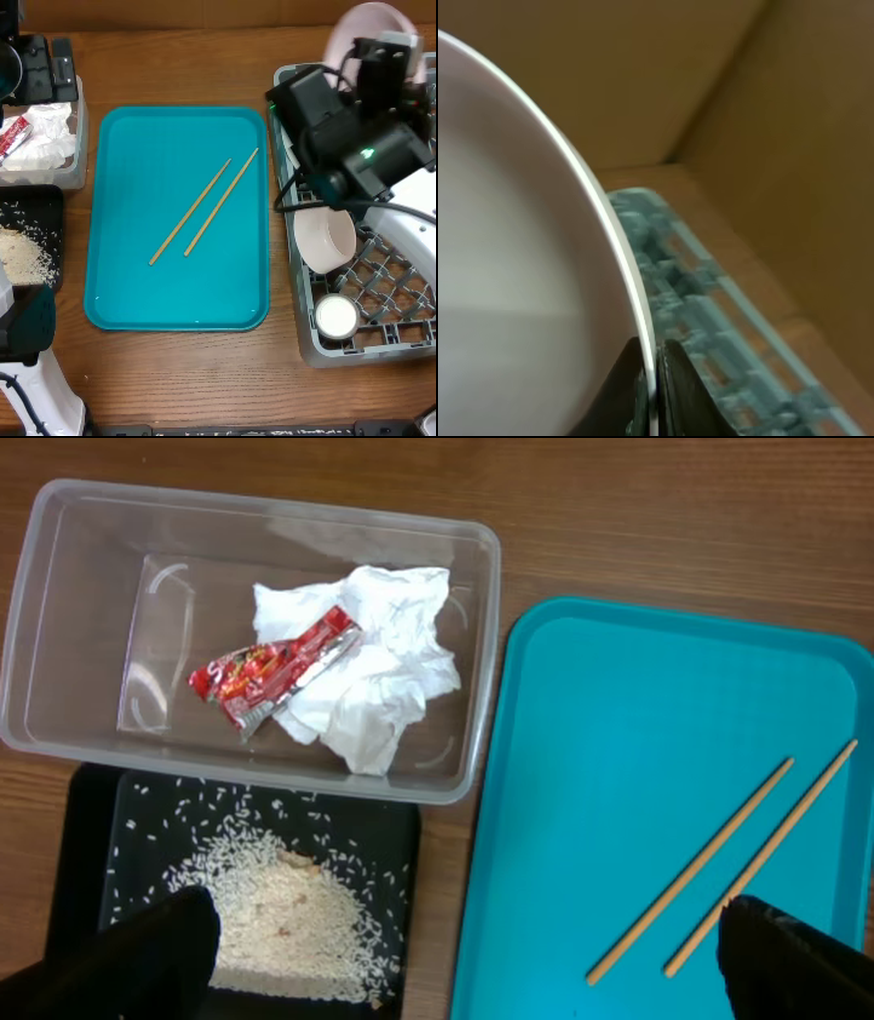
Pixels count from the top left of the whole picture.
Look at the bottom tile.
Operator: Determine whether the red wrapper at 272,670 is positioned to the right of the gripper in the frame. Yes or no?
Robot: no
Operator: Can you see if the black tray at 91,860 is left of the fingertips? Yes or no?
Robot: yes
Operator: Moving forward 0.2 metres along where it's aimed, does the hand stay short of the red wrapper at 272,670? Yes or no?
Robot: yes
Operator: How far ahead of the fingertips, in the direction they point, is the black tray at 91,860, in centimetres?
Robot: 25.6 centimetres
